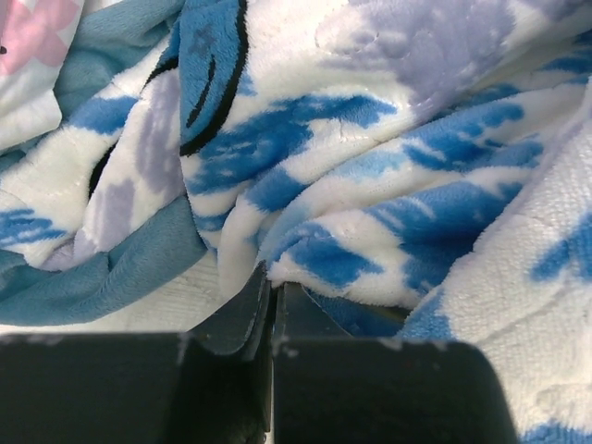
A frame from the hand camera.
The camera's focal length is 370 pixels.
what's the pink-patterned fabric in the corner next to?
the crumpled plush blanket
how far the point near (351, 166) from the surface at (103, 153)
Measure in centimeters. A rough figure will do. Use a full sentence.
The distance separating the point near (351, 166) and the surface at (103, 153) is roughly 12 centimetres.
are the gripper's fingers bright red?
no, they're black
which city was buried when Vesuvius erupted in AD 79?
Pompeii was buried, along with nearby towns such as Herculaneum.
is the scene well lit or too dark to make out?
It's brightly lit, and the fabric folds are easy to make out.
